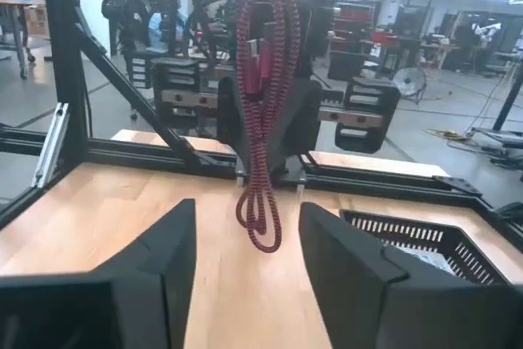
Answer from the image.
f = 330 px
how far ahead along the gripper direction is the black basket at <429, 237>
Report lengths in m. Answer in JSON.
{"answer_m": 0.257}
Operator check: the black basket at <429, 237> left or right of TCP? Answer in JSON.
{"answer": "right"}
